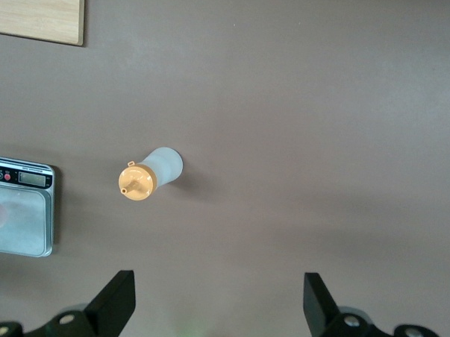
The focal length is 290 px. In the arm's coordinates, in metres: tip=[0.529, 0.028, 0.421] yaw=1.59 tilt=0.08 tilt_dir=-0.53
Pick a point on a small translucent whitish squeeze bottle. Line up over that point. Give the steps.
Small translucent whitish squeeze bottle: pixel (161, 168)
Going straight down, the gripper lands at: (242, 163)
Offset right in the image ≈ -0.133 m
Offset up in the image ≈ 0.010 m
Image right, in the arm's axes = (cos(yaw), sin(yaw)) = (cos(1.59), sin(1.59)) = (-0.019, 1.000)
Image up, in the arm's axes = (-sin(yaw), cos(yaw)) = (-1.000, -0.019)
Move = offset right * image right + offset up * image up = -0.133 * (-0.019, 1.000) + 0.010 * (-1.000, -0.019) = (-0.007, -0.133) m
New position = tip + move = (0.529, 0.028) + (-0.007, -0.133) = (0.522, -0.105) m
Distance to move = sqrt((-0.007)^2 + (-0.133)^2) = 0.133 m
Lined up before the move (within 0.02 m)? 0.133 >= 0.02, so no
